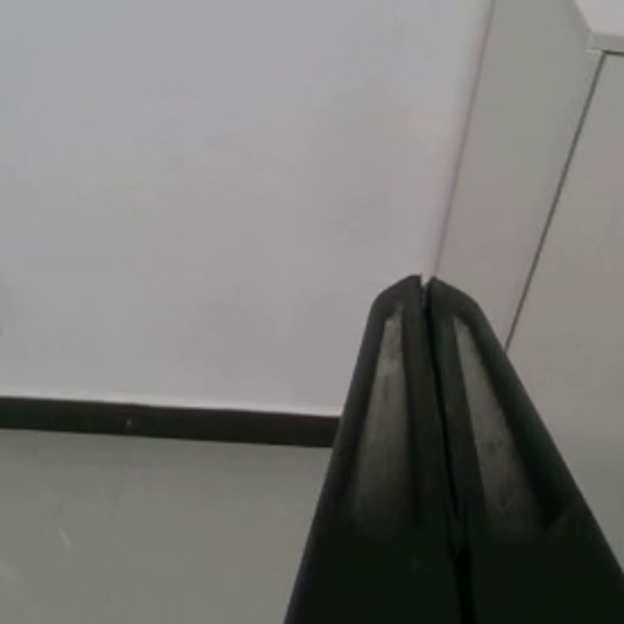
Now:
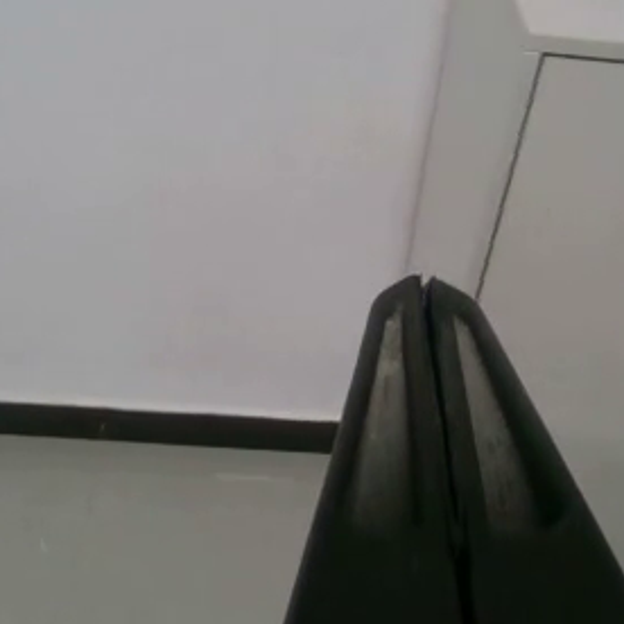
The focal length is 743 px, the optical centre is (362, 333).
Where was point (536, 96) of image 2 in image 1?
[595, 94]
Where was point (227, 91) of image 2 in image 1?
[265, 89]
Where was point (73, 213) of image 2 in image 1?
[108, 210]
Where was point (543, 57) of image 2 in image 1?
[604, 55]
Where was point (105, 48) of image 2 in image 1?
[145, 47]
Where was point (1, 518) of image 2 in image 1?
[31, 513]
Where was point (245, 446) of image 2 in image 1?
[270, 442]
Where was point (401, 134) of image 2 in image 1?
[435, 132]
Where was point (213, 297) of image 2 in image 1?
[244, 293]
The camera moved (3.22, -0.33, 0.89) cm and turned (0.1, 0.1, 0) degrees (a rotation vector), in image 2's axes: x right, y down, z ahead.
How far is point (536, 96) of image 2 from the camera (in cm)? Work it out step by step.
Match in image 1: (595, 94)
Lens distortion: small
Without the rotation = (595, 94) rotated by (-0.1, -0.1, 0) degrees = (593, 96)
Shift in x = 593 - 536 = 57 px
Pixels from centre = 593 - 362 = 231 px
Depth = (focal length * move right - pixels from centre * move ahead) / shift = (743 * 3.22 - 231 * 0.89) / 57 = (2392.46 - 205.59) / 57 = 2186.87 / 57 = 38.4 cm
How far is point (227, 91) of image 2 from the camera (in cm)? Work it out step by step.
Match in image 1: (265, 89)
Lens distortion: small
Without the rotation = (265, 89) rotated by (-0.1, -0.1, 0) degrees = (264, 90)
Shift in x = 264 - 227 = 37 px
Pixels from centre = 264 - 362 = -98 px
Depth = (focal length * move right - pixels from centre * move ahead) / shift = (743 * 3.22 - (-98) * 0.89) / 37 = (2392.46 - (-87.22)) / 37 = 2479.68 / 37 = 67.0 cm
